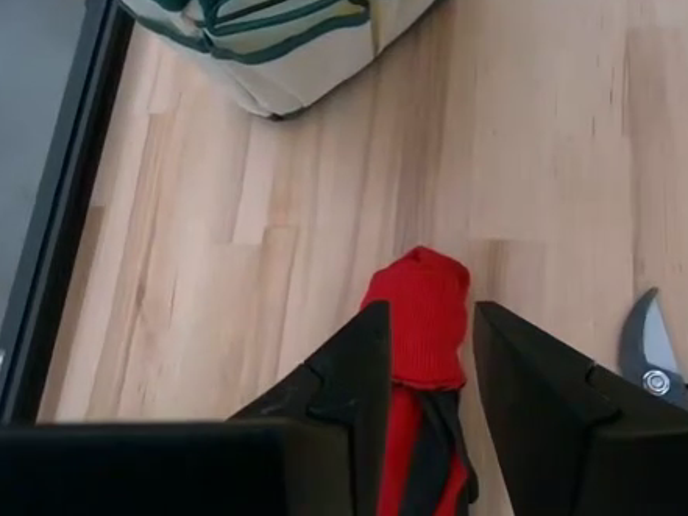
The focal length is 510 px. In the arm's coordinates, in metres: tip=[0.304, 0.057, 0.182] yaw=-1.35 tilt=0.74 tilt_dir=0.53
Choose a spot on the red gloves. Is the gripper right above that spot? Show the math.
Red gloves: pixel (420, 326)
Going straight down, the gripper lands at: (501, 386)
Gap right in the picture ~ -0.032 m
Gap up in the picture ~ 0.026 m
Picture right, in the arm's axes = (cos(yaw), sin(yaw)) = (cos(-1.35), sin(-1.35)) = (0.219, -0.976)
Picture up, in the arm's axes = (-sin(yaw), cos(yaw)) = (0.976, 0.219)
Move = gap right * picture right + gap up * picture up = -0.032 * (0.219, -0.976) + 0.026 * (0.976, 0.219) = (0.018, 0.037) m
Goal = tip + move = (0.304, 0.057) + (0.018, 0.037) = (0.322, 0.094) m
Length of the move = sqrt(0.018**2 + 0.037**2) = 0.041 m
Lined up (within 0.02 m)? 0.041 >= 0.02, so no
